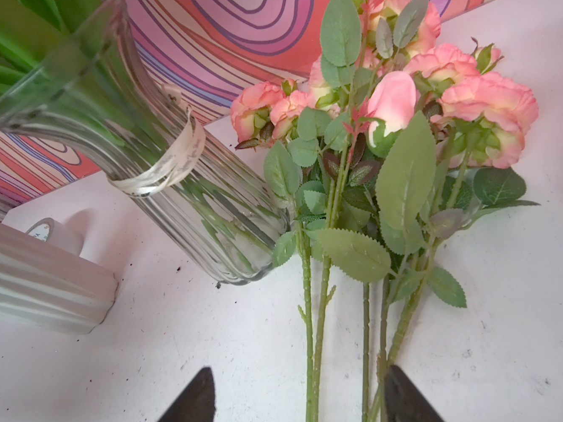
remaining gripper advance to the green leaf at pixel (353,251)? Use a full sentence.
The remaining forward travel before the fingers are even with the green leaf at pixel (353,251) is 11.3 centimeters.
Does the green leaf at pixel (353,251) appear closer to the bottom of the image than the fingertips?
No.
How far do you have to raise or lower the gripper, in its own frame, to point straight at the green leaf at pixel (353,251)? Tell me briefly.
You'd move 2.3 centimeters down.
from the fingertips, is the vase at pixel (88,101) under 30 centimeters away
yes
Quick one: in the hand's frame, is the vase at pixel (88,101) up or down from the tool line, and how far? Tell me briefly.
Go 7.4 centimeters up.
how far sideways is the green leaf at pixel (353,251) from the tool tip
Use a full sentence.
Seen from the wrist camera, the green leaf at pixel (353,251) is offset from the fingertips by 3.6 centimeters to the right.
